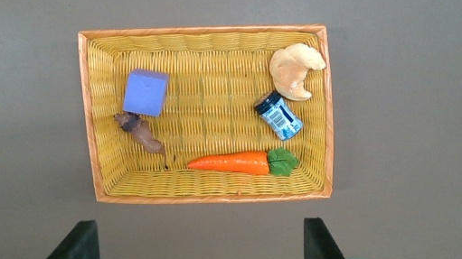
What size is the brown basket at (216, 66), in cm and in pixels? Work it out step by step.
Real size ≈ 39.7 cm
Edge pixels: (86, 118), (332, 111)
Size in the image = √((332 − 86)² + (118 − 111)²) = 246 px
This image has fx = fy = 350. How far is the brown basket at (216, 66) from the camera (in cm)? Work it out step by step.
Distance = focal length × real size ÷ size in the image = 350 × 39.7 ÷ 246 = 56.5 cm
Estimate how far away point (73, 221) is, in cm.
64.6
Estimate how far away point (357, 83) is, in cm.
61.8
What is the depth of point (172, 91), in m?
0.62
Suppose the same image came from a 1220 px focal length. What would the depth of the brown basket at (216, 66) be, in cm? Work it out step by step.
Distance = focal length × real size ÷ size in the image = 1220 × 39.7 ÷ 246 = 196.9 cm
